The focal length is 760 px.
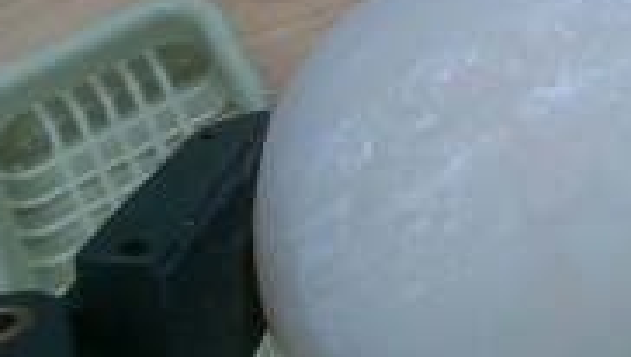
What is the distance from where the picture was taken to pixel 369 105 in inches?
2.92

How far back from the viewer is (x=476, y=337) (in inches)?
2.62

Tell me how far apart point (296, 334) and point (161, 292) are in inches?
0.54

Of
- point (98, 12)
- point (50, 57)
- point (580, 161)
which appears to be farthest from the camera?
point (98, 12)

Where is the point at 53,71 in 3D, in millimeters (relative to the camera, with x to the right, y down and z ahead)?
(-73, -32, 232)

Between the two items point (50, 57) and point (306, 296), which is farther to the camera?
point (50, 57)

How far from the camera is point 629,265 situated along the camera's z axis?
64 mm

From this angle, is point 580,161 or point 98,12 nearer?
point 580,161

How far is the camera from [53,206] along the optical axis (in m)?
0.230

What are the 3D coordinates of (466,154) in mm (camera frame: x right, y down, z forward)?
(14, -2, 69)

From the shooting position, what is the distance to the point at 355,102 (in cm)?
7.5

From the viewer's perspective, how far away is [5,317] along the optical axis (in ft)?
0.238

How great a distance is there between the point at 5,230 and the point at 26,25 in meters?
0.092

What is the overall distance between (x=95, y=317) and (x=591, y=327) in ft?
0.143

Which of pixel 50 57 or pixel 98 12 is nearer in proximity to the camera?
pixel 50 57

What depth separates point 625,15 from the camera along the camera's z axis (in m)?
0.070

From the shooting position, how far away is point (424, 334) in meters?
0.068

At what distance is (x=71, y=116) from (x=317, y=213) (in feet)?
0.594

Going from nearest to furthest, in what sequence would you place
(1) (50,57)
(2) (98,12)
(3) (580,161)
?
(3) (580,161) → (1) (50,57) → (2) (98,12)

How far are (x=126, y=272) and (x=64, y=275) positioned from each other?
0.522 ft

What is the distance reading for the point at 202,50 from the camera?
23.1 cm

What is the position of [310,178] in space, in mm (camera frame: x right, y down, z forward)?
(0, 0, 76)
